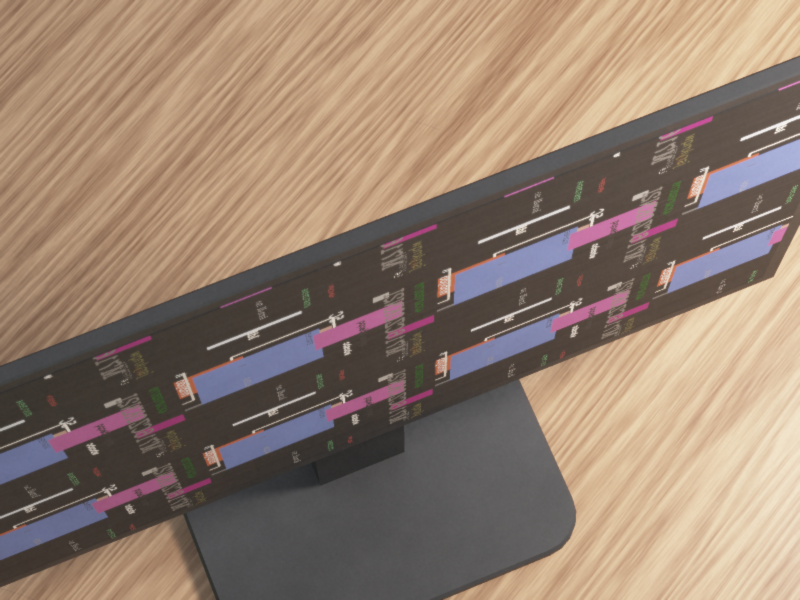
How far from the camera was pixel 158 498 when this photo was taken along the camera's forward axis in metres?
1.06

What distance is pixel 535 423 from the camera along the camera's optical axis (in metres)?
1.23

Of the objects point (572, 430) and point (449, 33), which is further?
point (449, 33)

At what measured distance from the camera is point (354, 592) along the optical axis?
1197 millimetres

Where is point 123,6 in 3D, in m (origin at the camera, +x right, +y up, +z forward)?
(-0.182, 0.193, 1.331)

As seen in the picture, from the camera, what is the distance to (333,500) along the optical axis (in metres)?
1.21

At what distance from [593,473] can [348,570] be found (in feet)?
0.53

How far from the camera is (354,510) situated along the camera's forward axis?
121.2 cm

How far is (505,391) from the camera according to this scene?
4.052 feet

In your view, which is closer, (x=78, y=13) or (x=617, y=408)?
(x=617, y=408)

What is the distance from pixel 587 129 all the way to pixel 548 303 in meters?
0.31

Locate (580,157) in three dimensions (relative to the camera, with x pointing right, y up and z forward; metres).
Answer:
(0.075, 0.059, 0.841)

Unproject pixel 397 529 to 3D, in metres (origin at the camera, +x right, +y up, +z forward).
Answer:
(-0.001, -0.137, 1.209)

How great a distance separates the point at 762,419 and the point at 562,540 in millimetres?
147

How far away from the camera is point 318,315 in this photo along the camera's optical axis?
2.917 ft

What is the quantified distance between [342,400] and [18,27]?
437mm

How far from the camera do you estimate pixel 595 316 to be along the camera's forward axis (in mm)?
1074

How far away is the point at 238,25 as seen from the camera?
52.22 inches

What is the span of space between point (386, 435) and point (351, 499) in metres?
0.06

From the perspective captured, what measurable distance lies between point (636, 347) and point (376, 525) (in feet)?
0.65

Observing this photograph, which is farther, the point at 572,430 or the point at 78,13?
the point at 78,13
